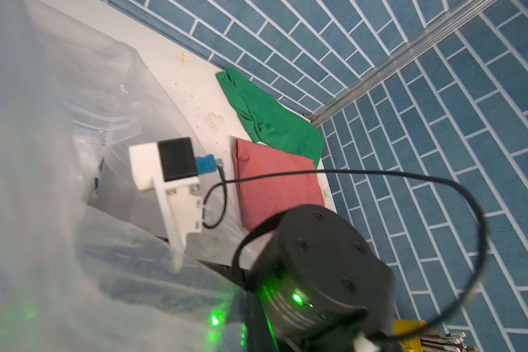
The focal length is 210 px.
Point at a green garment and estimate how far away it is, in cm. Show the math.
Position in the image: (273, 125)
Edge pixels: (223, 90), (319, 159)
Size in pixels = √((319 − 223)² + (159 − 90)²) = 118 px
Actual size ≈ 30.5 cm
Distance from the camera = focal length × actual size / size in pixels = 210 × 30.5 / 118 = 54.3 cm
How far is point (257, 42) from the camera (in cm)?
48.8
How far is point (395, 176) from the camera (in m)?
0.539
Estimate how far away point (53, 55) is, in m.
0.265
